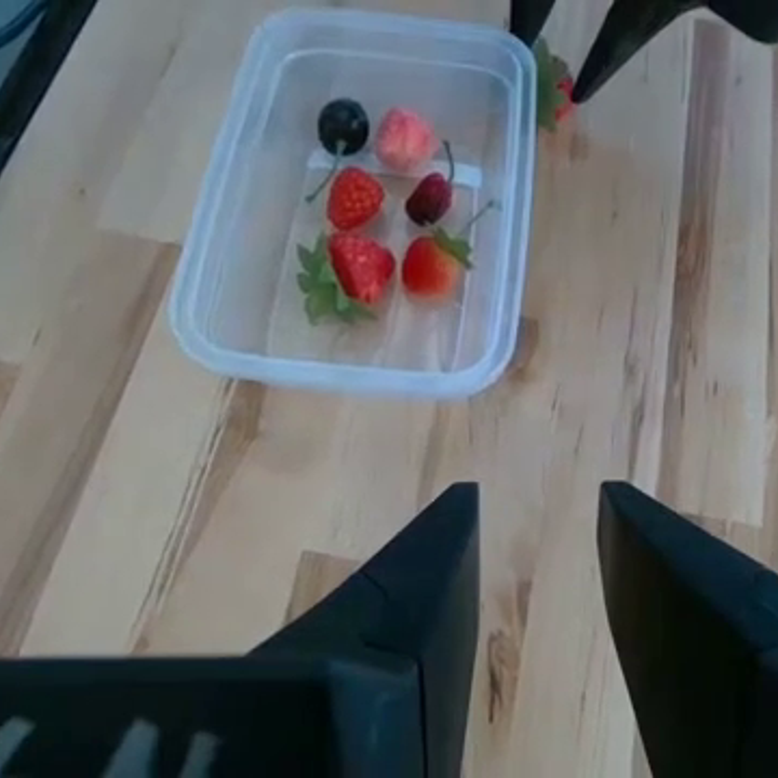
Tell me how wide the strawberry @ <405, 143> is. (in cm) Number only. 2.8
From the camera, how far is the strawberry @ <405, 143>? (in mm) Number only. 317
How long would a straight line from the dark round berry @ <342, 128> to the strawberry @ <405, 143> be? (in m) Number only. 0.030
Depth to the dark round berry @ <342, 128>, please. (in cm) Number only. 32.0
